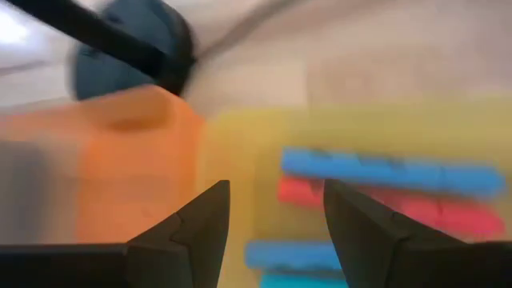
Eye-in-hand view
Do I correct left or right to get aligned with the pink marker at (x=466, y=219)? I'd say right.
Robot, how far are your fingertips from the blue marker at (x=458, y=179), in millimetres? Looks like 109 millimetres.
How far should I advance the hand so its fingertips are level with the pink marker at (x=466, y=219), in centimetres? Looks like 2.2 centimetres.
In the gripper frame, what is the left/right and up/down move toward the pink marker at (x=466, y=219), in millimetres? You'd move 106 millimetres right and 31 millimetres down.
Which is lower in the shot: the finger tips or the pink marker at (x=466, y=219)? In the shot, the pink marker at (x=466, y=219) appears lower than the finger tips.
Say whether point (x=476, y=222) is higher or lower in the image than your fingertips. Point (x=476, y=222) is lower in the image.
